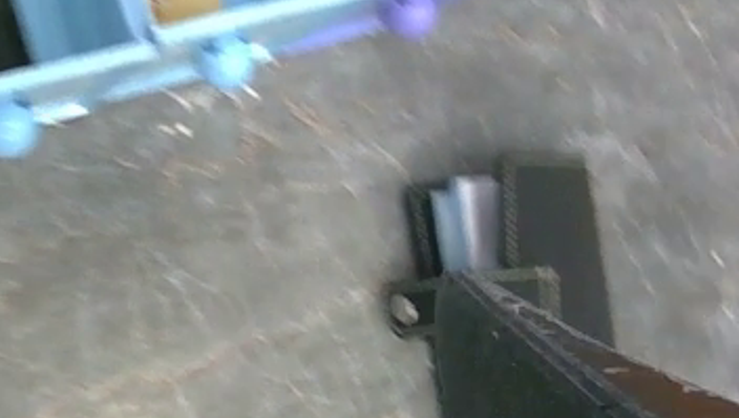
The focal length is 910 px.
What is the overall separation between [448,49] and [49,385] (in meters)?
0.208

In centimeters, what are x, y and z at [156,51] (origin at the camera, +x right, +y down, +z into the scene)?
(-5.7, -4.2, 23.8)

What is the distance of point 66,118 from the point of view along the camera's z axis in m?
0.296

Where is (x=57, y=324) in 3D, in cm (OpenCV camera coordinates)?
(-10.3, 3.9, 28.8)

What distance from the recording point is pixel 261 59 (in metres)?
0.338

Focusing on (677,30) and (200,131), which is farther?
(677,30)

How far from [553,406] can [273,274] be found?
23.0cm

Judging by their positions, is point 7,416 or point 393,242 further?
point 393,242

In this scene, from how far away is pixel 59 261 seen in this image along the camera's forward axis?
29.1 centimetres

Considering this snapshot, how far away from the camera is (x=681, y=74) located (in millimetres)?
450

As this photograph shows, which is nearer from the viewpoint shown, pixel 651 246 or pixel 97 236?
pixel 97 236

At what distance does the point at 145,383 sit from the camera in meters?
0.301

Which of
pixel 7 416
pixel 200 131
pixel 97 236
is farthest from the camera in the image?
pixel 200 131

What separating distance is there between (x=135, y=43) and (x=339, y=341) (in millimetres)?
150

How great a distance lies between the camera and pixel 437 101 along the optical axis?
1.239ft

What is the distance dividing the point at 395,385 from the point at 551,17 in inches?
6.89

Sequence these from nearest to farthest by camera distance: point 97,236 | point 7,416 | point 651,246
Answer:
point 7,416, point 97,236, point 651,246

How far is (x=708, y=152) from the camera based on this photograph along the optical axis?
1.481 ft

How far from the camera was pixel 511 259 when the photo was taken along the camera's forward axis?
34.3cm

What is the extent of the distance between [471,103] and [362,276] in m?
0.089

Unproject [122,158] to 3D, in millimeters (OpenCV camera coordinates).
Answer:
(-86, -17, 306)

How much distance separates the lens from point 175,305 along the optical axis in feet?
1.017

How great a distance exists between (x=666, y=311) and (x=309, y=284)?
0.173 metres
